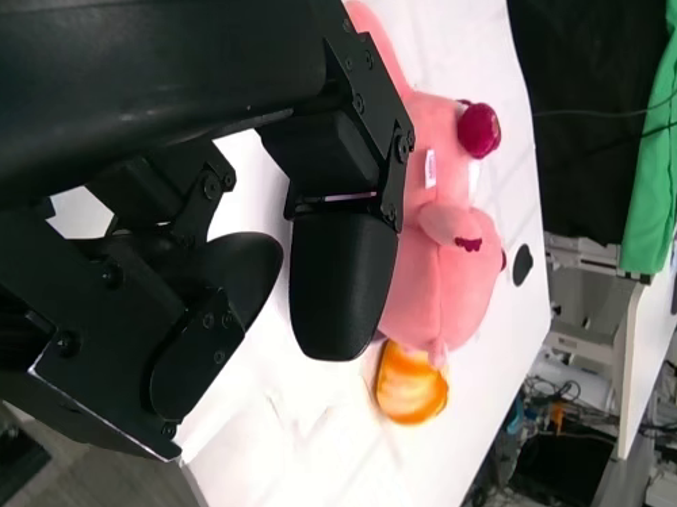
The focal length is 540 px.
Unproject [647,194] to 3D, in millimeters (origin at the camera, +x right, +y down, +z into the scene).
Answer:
(532, -103, 918)

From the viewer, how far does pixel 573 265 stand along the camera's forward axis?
3.640 ft

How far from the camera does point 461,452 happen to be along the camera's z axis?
693 mm

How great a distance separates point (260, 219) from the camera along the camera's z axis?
1.146 ft

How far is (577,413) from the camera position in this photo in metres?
2.79

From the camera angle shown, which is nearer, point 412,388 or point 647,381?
point 412,388

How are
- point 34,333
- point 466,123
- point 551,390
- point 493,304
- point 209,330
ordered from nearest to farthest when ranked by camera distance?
point 34,333 < point 209,330 < point 466,123 < point 493,304 < point 551,390

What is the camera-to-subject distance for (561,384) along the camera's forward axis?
8.846ft

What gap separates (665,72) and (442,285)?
681mm

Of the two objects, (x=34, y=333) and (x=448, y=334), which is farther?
(x=448, y=334)

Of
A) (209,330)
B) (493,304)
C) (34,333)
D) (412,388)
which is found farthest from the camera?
(493,304)

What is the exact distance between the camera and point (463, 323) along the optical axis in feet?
1.21

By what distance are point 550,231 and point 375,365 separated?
2.397 ft

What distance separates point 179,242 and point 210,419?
257mm

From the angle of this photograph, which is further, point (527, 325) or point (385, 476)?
point (527, 325)

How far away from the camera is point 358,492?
1.671 ft

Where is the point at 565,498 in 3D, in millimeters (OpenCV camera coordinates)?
(1127, 1219, 2697)

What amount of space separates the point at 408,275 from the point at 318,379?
0.13m

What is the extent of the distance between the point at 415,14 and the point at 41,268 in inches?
16.95

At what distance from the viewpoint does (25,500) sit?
104.2 cm

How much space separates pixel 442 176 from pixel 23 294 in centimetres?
29.5

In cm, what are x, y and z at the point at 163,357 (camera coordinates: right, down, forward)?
(-3.1, 1.8, 9.4)

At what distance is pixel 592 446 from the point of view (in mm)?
2832
